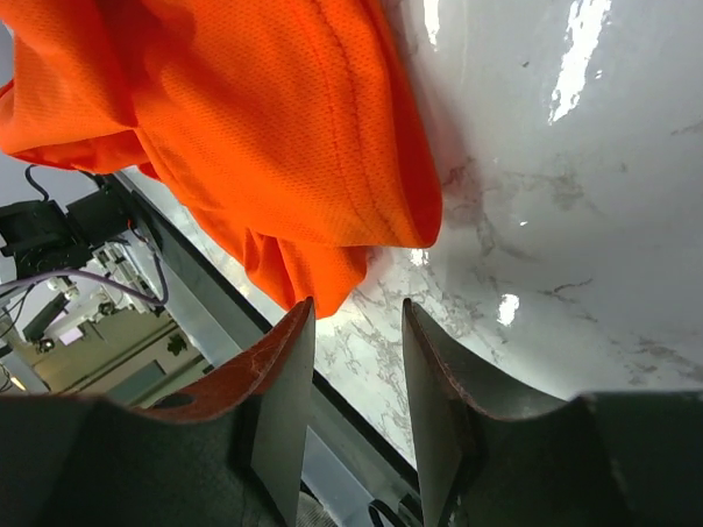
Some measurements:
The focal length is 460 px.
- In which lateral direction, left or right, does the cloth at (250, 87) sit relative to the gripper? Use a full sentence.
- Relative to the gripper, the cloth at (250, 87) is on the left.
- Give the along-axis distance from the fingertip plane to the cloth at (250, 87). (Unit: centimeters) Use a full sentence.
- The forward offset of the cloth at (250, 87) from the gripper's fingertips along the approach axis is 3.2 centimeters.
